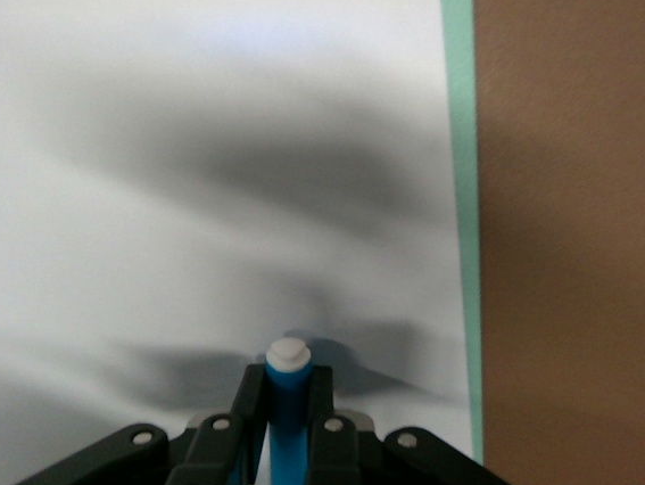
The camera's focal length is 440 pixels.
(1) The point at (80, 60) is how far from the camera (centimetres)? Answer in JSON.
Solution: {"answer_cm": 13.8}
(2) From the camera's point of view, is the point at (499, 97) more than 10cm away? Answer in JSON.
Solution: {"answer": true}
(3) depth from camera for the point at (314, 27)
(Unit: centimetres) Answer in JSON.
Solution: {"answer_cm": 13.4}
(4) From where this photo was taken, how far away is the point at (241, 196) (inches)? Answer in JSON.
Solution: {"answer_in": 5.9}
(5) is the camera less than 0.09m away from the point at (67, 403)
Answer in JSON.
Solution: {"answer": false}
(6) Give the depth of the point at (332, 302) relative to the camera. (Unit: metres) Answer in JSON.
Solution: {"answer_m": 0.161}
